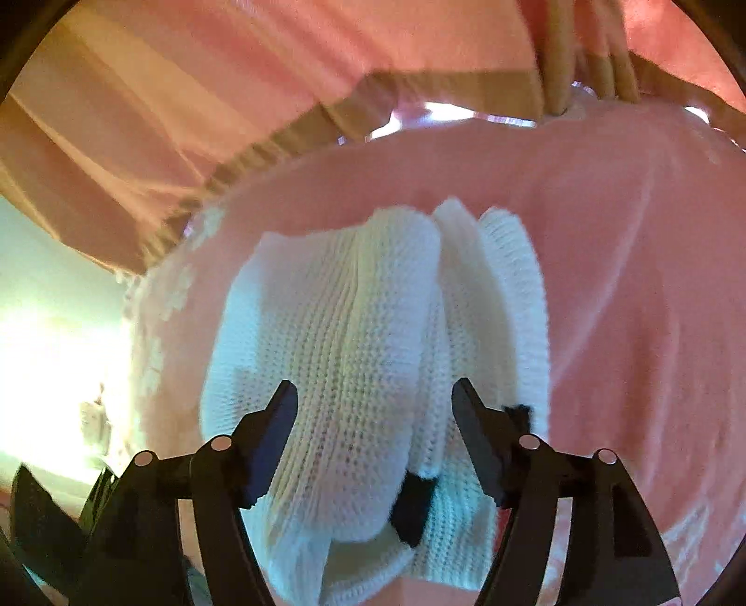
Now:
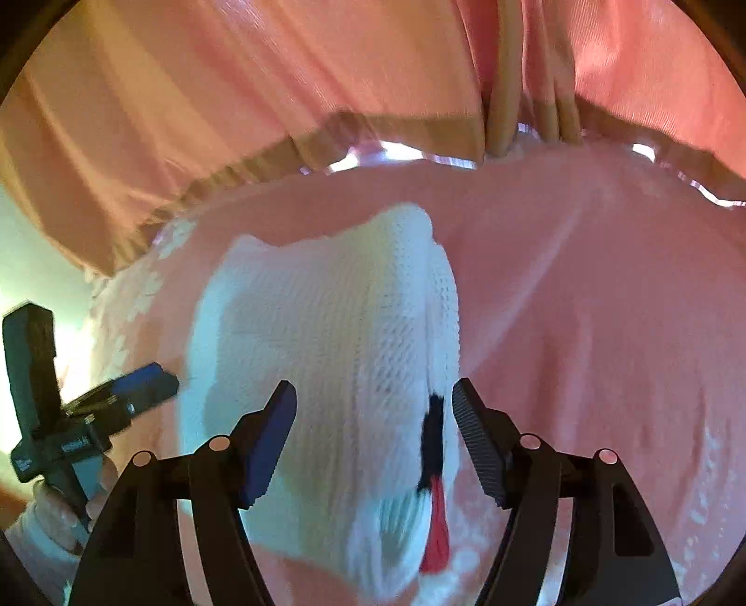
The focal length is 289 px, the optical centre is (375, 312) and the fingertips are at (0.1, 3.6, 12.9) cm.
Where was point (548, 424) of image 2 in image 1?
[639, 425]
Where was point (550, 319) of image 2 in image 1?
[643, 303]
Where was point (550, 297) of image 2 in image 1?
[636, 276]
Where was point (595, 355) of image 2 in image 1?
[684, 346]
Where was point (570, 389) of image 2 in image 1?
[661, 386]
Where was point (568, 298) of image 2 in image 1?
[658, 279]
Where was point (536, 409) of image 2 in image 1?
[628, 408]
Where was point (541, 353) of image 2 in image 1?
[634, 343]
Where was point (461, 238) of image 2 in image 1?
[533, 207]
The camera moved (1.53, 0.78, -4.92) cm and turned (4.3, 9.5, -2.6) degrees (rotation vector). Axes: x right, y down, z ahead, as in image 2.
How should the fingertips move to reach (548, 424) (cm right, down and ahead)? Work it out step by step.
In image 1: (639, 425)
Lens distortion: too large to triangulate
Depth ≈ 19.9 cm
Right of the camera ≈ 14.6 cm
Down from the camera ≈ 9.5 cm
Offset = (right, down, depth) - fingertips = (14.6, 9.5, 19.9) - (0.1, 3.6, 12.9) = (14.5, 5.9, 7.0) cm
Between the fingers? no
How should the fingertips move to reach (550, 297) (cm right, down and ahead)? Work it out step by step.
In image 1: (636, 276)
Lens distortion: too large to triangulate
Depth ≈ 24.9 cm
Right of the camera ≈ 17.4 cm
Down from the camera ≈ -1.5 cm
Offset = (right, down, depth) - fingertips = (17.4, -1.5, 24.9) - (0.1, 3.6, 12.9) = (17.3, -5.1, 12.0) cm
Between the fingers? no
